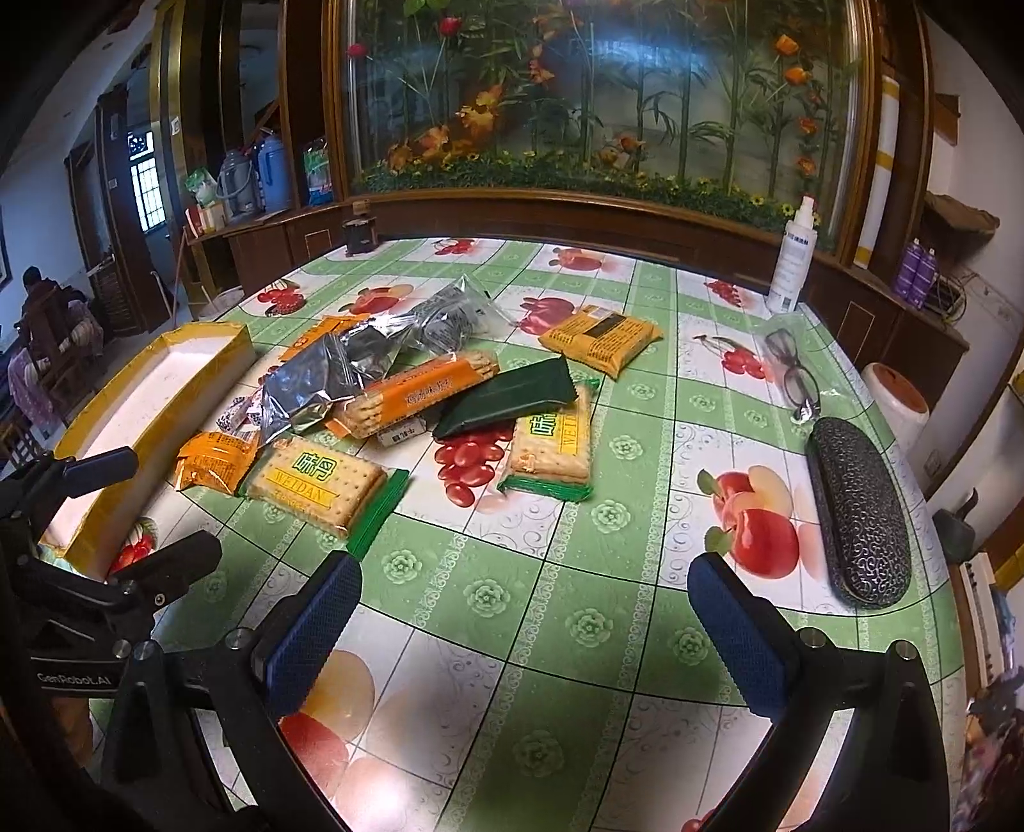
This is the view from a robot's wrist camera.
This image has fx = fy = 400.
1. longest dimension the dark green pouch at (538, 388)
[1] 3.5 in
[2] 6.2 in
[1] 3.5 in
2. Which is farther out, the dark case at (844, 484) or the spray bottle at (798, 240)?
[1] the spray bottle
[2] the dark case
[1] the spray bottle
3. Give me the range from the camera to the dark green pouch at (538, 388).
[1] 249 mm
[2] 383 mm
[1] 249 mm
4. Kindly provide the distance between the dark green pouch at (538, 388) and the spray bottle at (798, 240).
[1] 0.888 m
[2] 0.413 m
[2] 0.413 m
